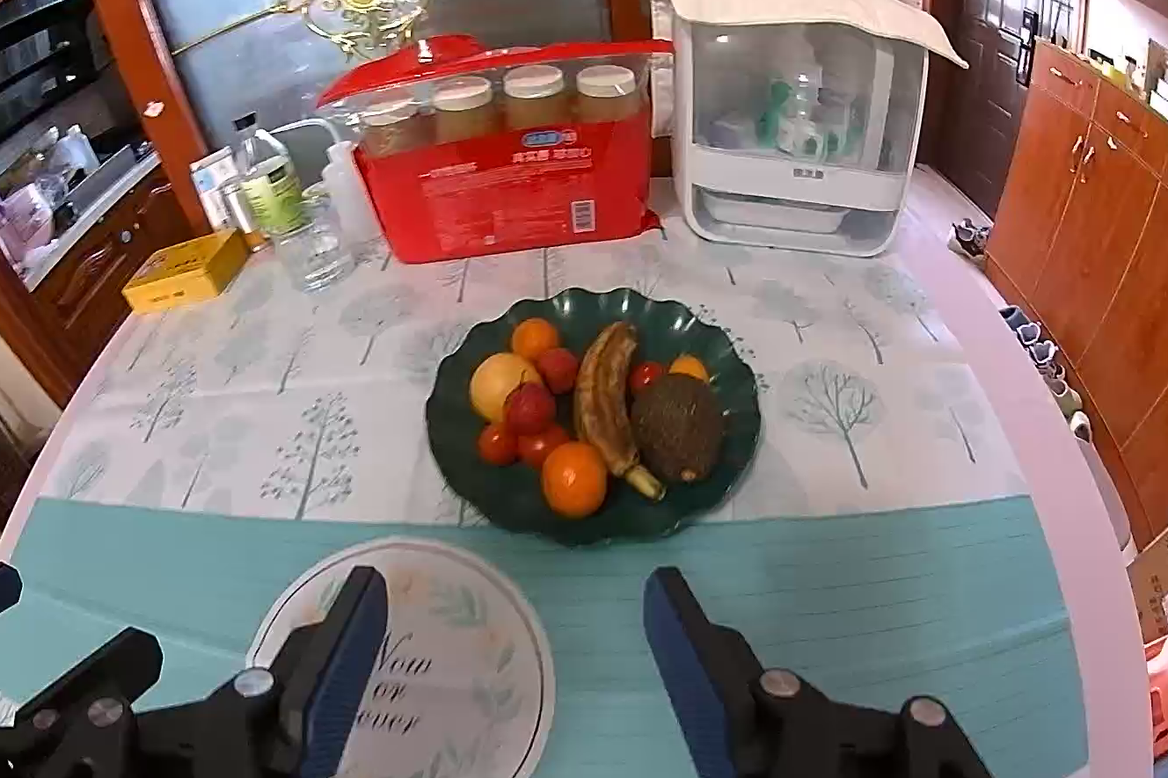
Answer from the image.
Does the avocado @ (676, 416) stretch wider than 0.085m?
no

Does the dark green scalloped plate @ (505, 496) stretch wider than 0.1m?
yes

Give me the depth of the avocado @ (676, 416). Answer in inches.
13in or so.

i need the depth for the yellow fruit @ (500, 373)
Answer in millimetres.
About 371mm.

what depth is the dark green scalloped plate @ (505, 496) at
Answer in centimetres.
The camera is 35cm from the dark green scalloped plate @ (505, 496).

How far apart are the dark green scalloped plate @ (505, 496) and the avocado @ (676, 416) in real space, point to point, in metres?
I'd say 0.12m.

